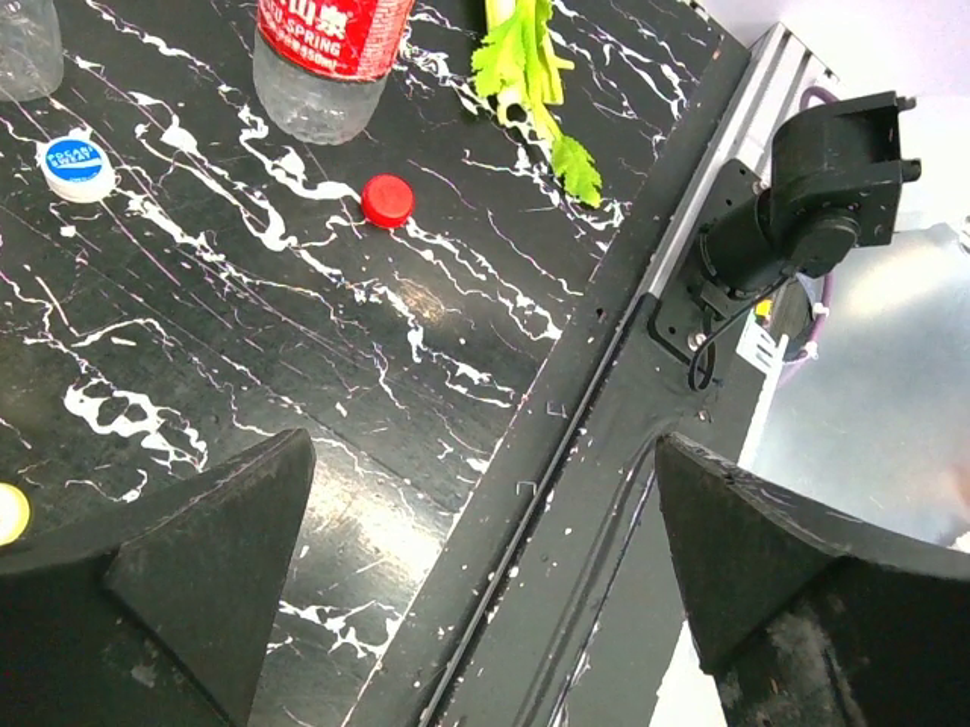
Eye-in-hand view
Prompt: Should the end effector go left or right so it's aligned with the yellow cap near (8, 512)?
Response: Left.

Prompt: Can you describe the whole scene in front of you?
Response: My two dark gripper fingers reach in from the bottom over a black surface with white marble-like veins. On it are a red cap, a white cap with a blue top, part of a round yellow item, a leafy green stalk and the lower parts of clear bottles, one with a red label. To the right, a black mechanical device with a cable is mounted near a metal rail at the table's edge.

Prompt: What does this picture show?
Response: It shows a black, white-veined tabletop with bottle caps, clear bottles and a leafy green stalk on it, seen from above between two dark gripper fingers.

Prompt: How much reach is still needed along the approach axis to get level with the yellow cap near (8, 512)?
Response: 1.3 inches.

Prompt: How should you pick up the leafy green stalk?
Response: Grip it gently by the firm stalk so the soft leaves don't get crushed or torn.

